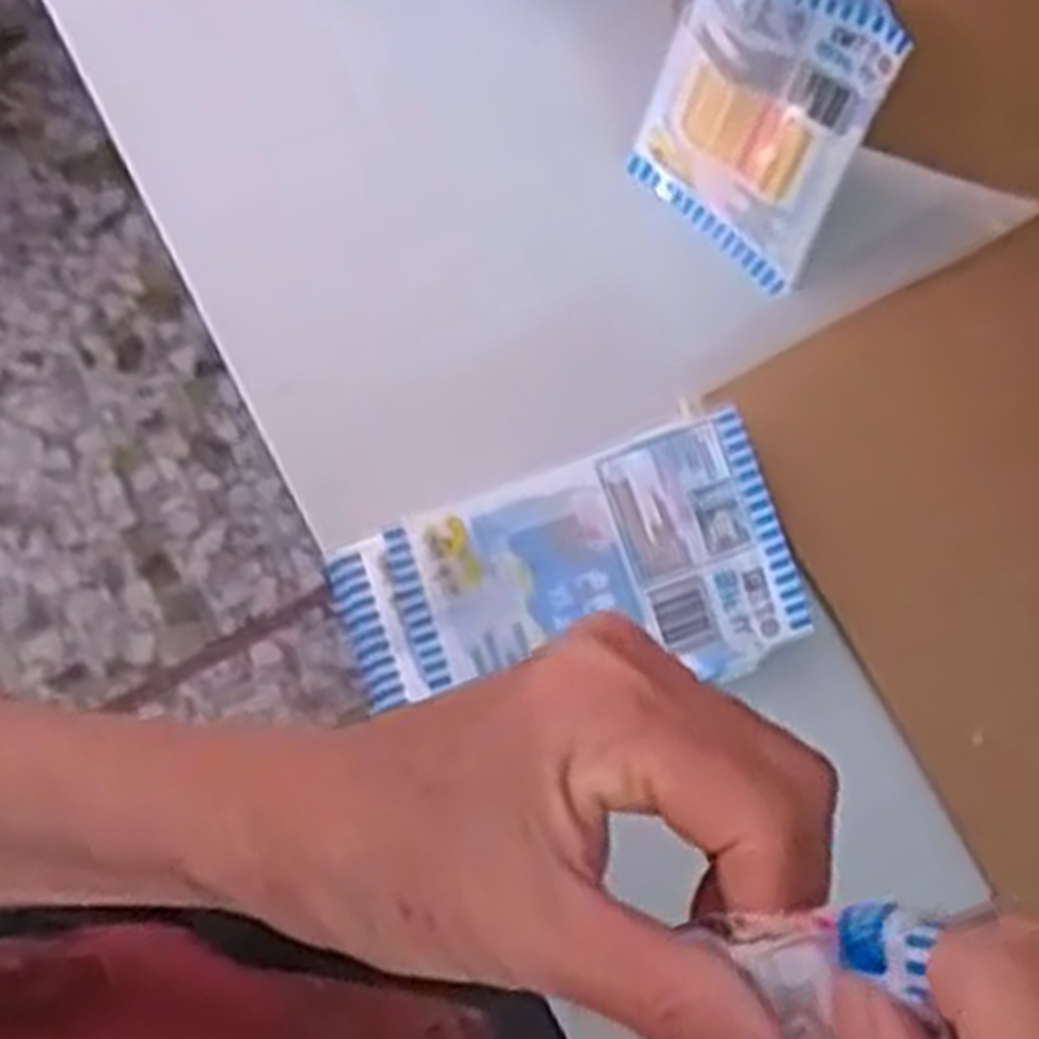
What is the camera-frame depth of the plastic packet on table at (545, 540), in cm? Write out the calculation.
Opposite edges: (362, 680), (784, 526)
True span parallel to the image plane: about 12.3 cm
Span in the image = sqrt((784 - 362)^2 + (680 - 526)^2) = 449 px
Focal length: about 1620 px
Depth = focal length * true span / span in the image = 1620 * 12.3 / 449 = 44.4 cm
